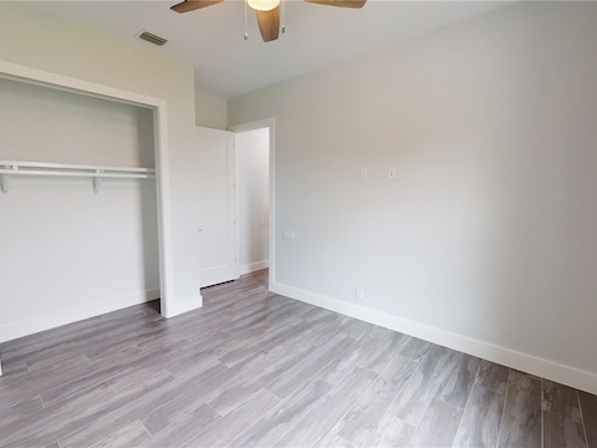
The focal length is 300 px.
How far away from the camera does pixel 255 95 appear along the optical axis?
161 inches

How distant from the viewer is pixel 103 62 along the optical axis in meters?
2.53

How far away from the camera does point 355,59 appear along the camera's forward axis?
10.5 ft

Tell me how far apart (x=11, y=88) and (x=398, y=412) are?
4106 millimetres

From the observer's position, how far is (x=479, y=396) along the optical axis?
2256mm

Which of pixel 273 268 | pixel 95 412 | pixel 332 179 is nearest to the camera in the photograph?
pixel 95 412

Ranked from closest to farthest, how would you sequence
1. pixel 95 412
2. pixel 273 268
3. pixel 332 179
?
pixel 95 412, pixel 332 179, pixel 273 268

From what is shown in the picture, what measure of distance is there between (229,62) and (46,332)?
3.38 meters

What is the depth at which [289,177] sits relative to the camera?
383 cm

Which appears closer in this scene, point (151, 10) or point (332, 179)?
point (151, 10)

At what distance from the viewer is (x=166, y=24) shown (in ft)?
7.88

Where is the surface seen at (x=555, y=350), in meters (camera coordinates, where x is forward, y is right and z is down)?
(2.50, 1.92, 0.95)

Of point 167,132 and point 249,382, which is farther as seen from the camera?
point 167,132

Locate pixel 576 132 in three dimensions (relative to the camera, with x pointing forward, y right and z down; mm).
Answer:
(2297, 1894, -634)

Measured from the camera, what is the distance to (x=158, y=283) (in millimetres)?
3734

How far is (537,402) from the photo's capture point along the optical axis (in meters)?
2.24

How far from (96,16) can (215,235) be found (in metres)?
2.87

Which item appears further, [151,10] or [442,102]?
[442,102]

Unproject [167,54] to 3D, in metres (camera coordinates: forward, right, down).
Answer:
(2.93, -1.37, -1.76)

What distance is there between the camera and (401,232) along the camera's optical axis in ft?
10.1

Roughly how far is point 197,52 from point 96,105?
1231 millimetres

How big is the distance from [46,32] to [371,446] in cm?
375

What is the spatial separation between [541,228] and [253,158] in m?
3.76
